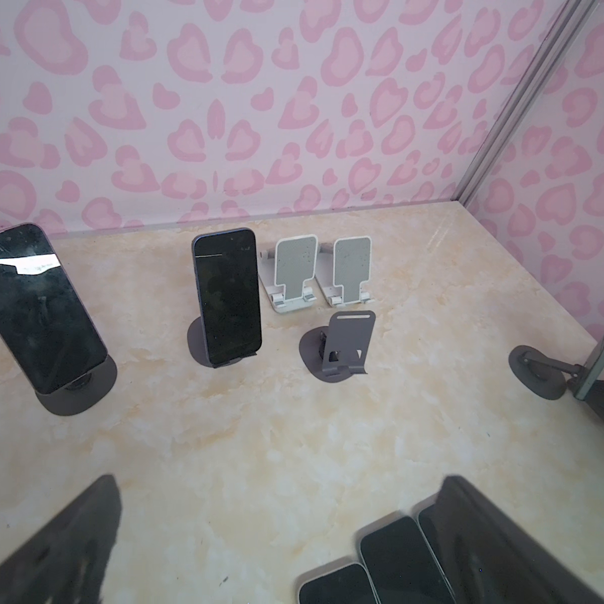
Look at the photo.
<question>From the camera's view, which way, right or left, would the black phone at x=342, y=586 need to slide to meet the gripper?
A. right B. left</question>
<answer>B. left</answer>
<question>If the gripper's shell got scuffed by the black phone at x=342, y=586, which side, right or left in the camera's view, would the scuff least likely be on?
A. left B. right</question>
<answer>A. left</answer>
